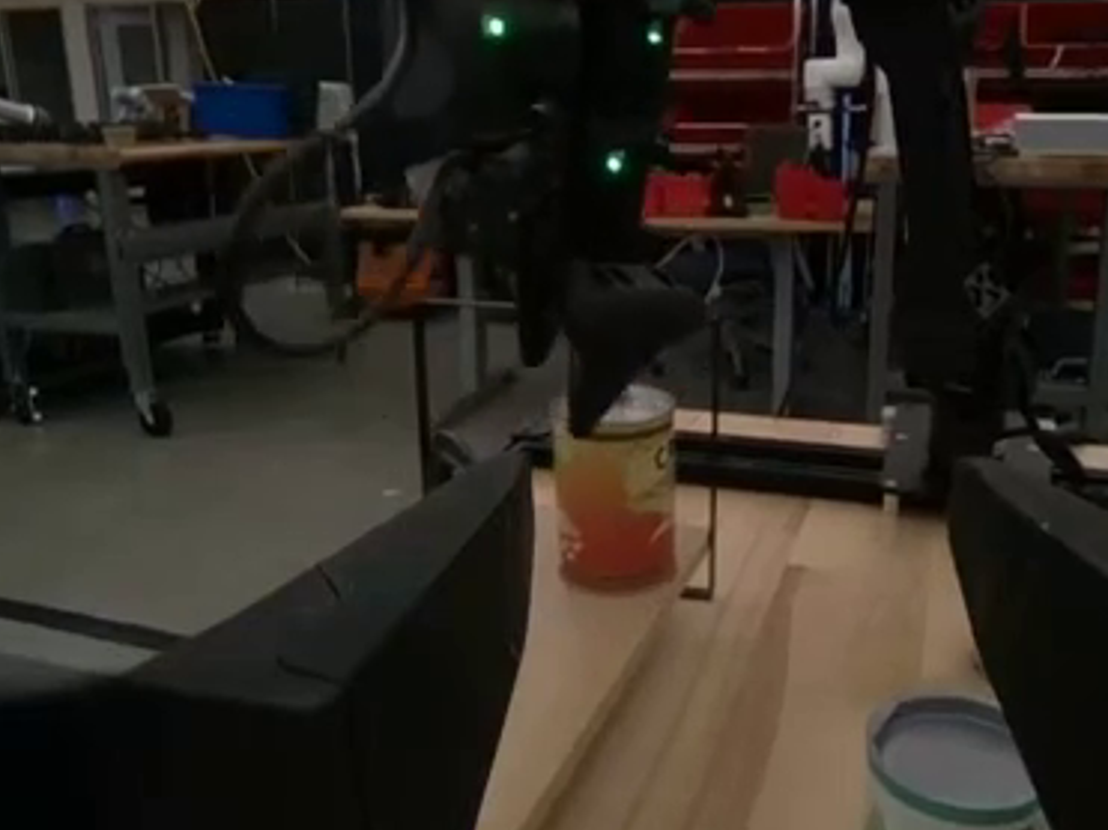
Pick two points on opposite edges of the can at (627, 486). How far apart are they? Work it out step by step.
Actual span ≈ 6.3 cm
Opposite edges: (556, 486), (673, 486)
Span in pixels = 673 - 556 = 117 px
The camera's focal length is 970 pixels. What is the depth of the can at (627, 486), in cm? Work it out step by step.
Distance from the camera = focal length · actual span / span in pixels = 970 · 6.3 / 117 = 52.2 cm
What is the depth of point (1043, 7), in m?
3.54
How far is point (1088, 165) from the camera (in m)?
2.32
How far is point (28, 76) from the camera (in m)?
5.16
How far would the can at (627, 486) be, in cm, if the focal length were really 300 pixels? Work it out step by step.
Distance from the camera = focal length · actual span / span in pixels = 300 · 6.3 / 117 = 16.2 cm
